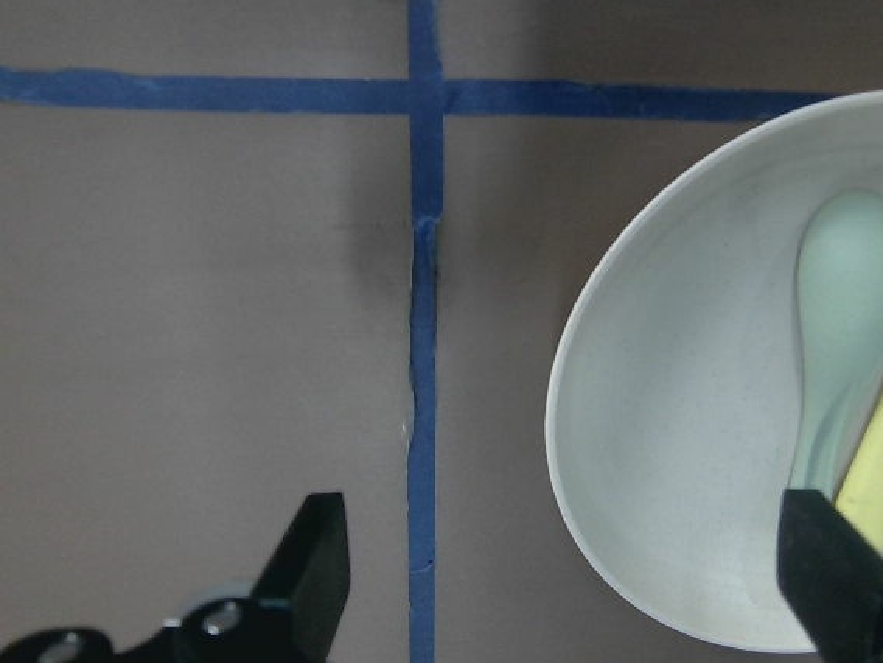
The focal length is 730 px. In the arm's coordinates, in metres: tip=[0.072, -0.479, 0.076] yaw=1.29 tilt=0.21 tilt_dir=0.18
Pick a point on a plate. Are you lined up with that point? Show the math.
Plate: pixel (675, 396)
Going straight down, the gripper lands at: (523, 342)
Gap right in the image ≈ 0.052 m
Gap up in the image ≈ -0.022 m
Image right, in the arm's axes = (cos(yaw), sin(yaw)) = (cos(1.29), sin(1.29)) = (0.277, 0.961)
Image up, in the arm's axes = (-sin(yaw), cos(yaw)) = (-0.961, 0.277)
Move = gap right · image right + gap up · image up = 0.052 · (0.277, 0.961) + (-0.022) · (-0.961, 0.277) = (0.036, 0.044) m
Target = tip + move = (0.072, -0.479) + (0.036, 0.044) = (0.108, -0.435) m
Distance to move = √(0.036² + 0.044²) = 0.057 m
Lined up (within 0.02 m)? 0.057 ≥ 0.02, so no
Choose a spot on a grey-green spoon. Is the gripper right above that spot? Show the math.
Grey-green spoon: pixel (855, 263)
Going straight down, the gripper lands at: (523, 342)
Gap right in the image ≈ 0.103 m
Gap up in the image ≈ 0.026 m
Image right, in the arm's axes = (cos(yaw), sin(yaw)) = (cos(1.29), sin(1.29)) = (0.277, 0.961)
Image up, in the arm's axes = (-sin(yaw), cos(yaw)) = (-0.961, 0.277)
Move = gap right · image right + gap up · image up = 0.103 · (0.277, 0.961) + 0.026 · (-0.961, 0.277) = (0.004, 0.106) m
Target = tip + move = (0.072, -0.479) + (0.004, 0.106) = (0.076, -0.373) m
Distance to move = √(0.004² + 0.106²) = 0.106 m
Lined up (within 0.02 m)? 0.106 ≥ 0.02, so no
